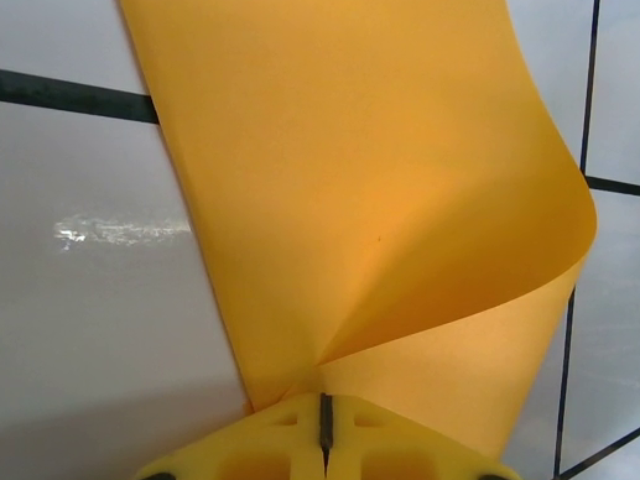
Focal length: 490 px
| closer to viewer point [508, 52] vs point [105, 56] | point [105, 56] |
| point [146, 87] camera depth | 2.9 in |
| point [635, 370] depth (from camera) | 7.8 in |
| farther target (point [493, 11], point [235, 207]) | point [493, 11] |
